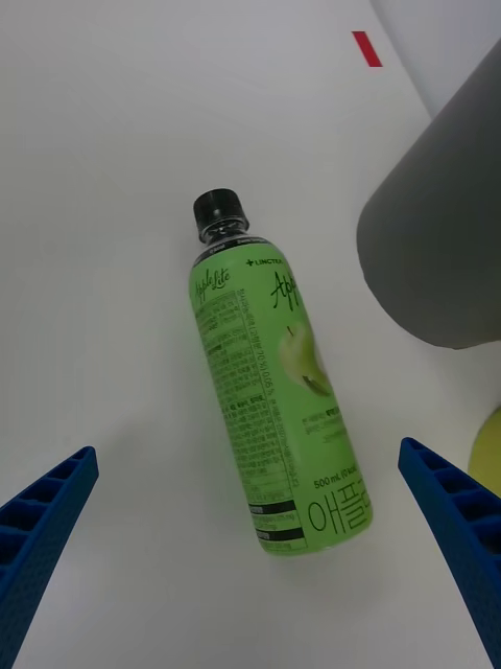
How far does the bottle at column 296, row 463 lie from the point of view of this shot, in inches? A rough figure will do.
8
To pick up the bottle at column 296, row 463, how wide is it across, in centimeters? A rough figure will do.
6
